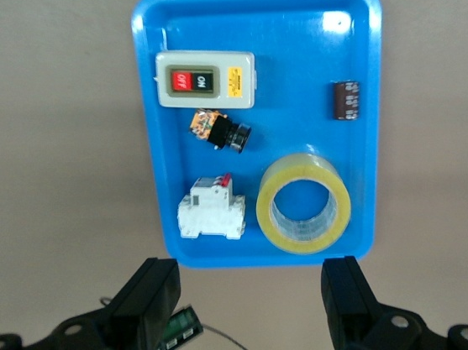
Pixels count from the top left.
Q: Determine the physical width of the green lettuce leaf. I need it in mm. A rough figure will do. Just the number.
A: not in frame
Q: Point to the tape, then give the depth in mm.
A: column 266, row 208, 379 millimeters
